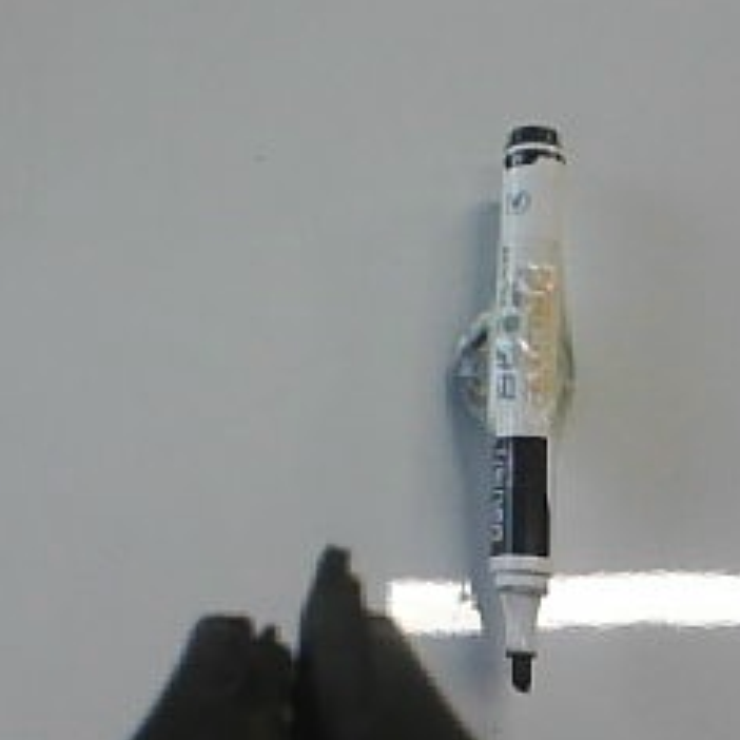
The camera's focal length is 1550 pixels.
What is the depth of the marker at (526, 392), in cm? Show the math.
Actual span ≈ 13.5 cm
Edge pixels: (526, 128), (526, 690)
Span in the image = 690 - 128 = 562 px
Distance from the camera = focal length * actual span / span in the image = 1550 * 13.5 / 562 = 37.2 cm
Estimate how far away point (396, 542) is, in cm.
37.8
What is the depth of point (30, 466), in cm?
38.0
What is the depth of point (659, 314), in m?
0.39
